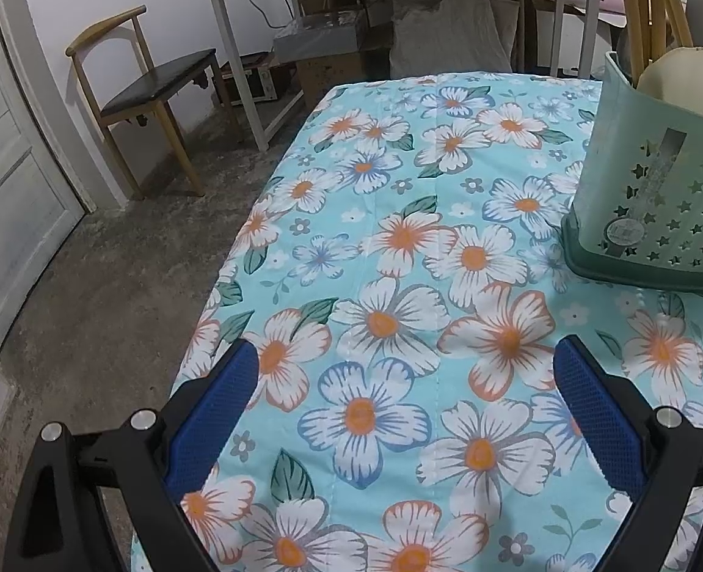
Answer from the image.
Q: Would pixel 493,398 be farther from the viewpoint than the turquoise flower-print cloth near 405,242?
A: no
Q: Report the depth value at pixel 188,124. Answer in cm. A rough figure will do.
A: Somewhere near 156 cm.
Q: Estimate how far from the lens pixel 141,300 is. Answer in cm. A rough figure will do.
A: Approximately 98 cm.
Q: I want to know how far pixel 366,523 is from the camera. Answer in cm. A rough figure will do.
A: Depth: 16 cm.
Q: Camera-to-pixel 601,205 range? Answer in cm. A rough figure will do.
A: Looks like 18 cm.
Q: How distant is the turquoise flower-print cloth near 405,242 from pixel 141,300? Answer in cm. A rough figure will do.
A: Around 98 cm.
